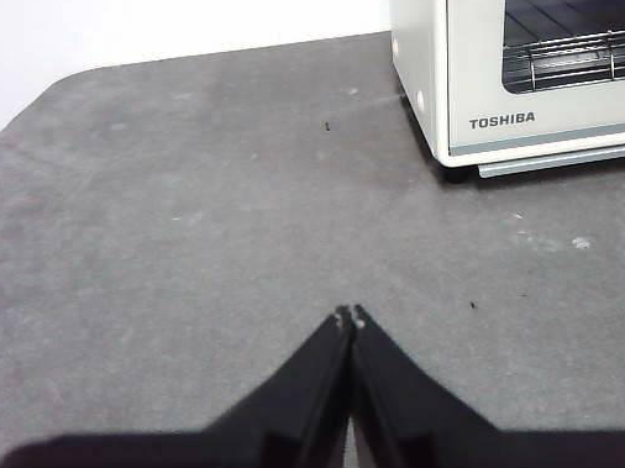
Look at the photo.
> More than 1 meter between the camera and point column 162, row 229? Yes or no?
No.
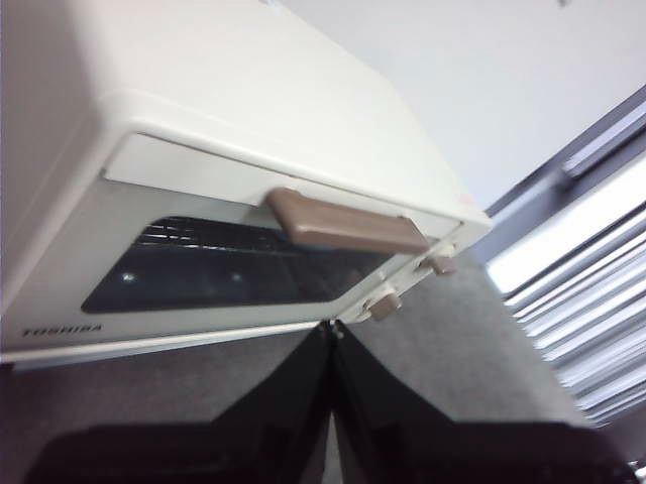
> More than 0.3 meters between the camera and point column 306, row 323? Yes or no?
Yes.
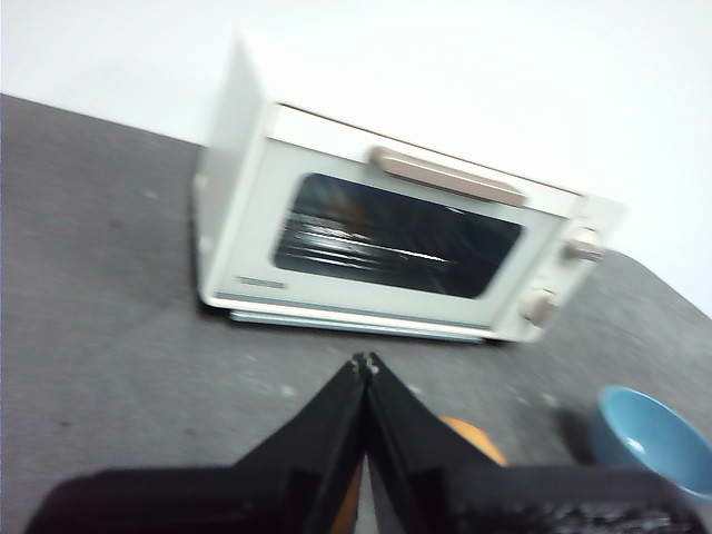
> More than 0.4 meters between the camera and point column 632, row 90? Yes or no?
Yes.
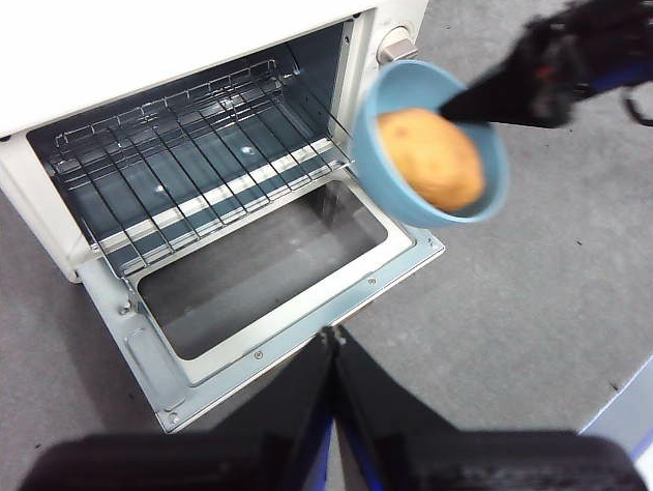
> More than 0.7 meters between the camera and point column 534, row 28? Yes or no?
No.
